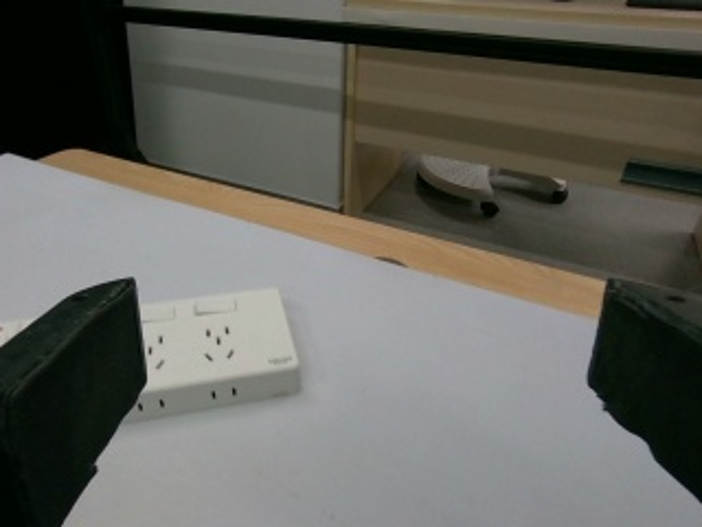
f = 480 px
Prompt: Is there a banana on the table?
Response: No, there isn't one.

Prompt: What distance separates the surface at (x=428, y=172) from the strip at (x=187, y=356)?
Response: 69.7 inches

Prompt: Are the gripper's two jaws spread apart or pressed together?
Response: The gripper's two jaws are spread apart.

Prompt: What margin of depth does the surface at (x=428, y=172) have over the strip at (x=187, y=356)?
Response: 65.6 inches

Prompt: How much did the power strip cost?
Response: The photo doesn't show the power strip's price, so I can't tell.

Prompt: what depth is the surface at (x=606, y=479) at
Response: 10.8 inches

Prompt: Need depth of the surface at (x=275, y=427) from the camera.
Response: 11.3 inches

